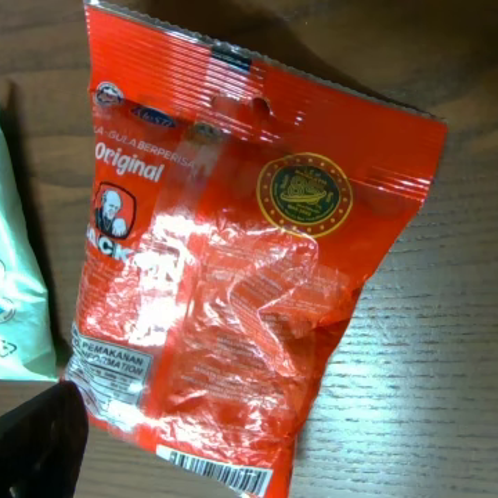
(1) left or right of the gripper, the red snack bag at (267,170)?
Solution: left
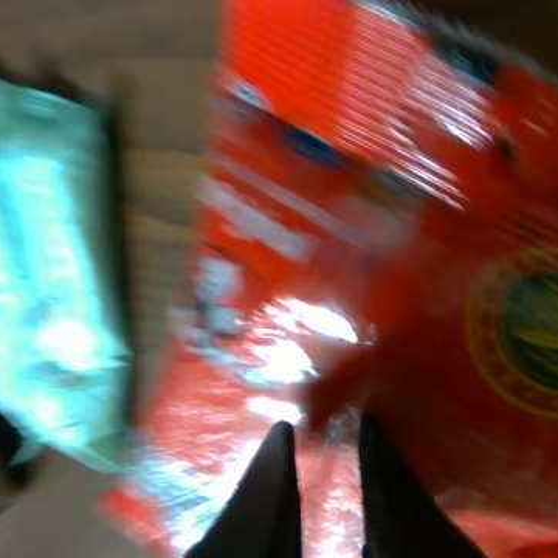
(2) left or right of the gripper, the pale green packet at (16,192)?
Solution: left
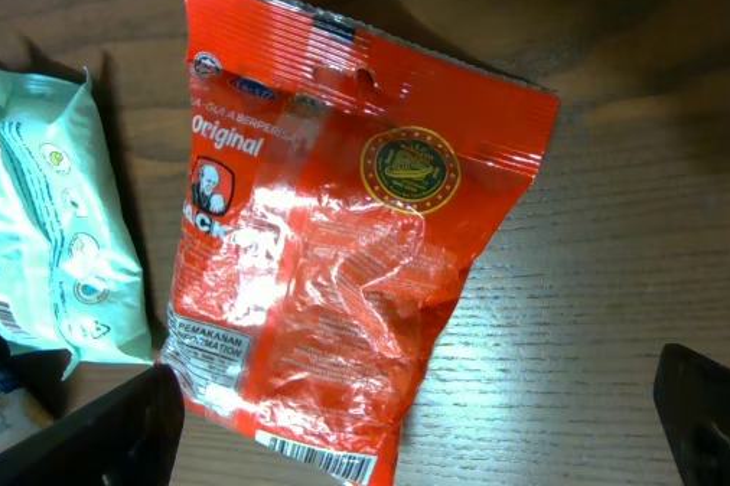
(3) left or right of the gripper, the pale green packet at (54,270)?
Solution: left
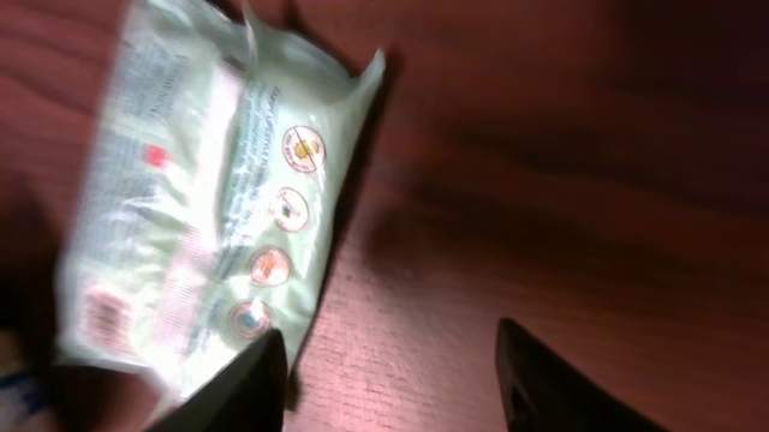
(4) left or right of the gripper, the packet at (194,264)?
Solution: left
